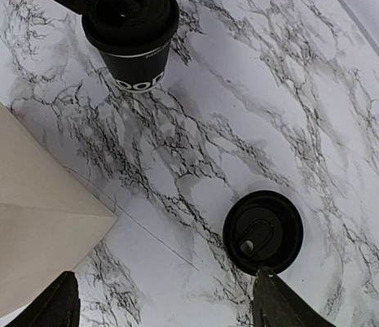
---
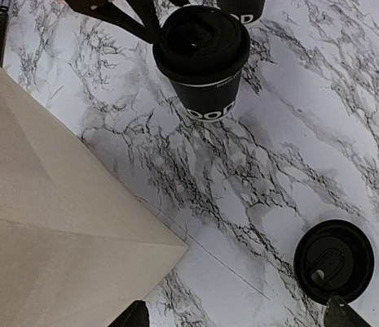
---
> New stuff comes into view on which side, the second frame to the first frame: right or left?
right
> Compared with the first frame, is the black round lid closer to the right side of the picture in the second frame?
yes
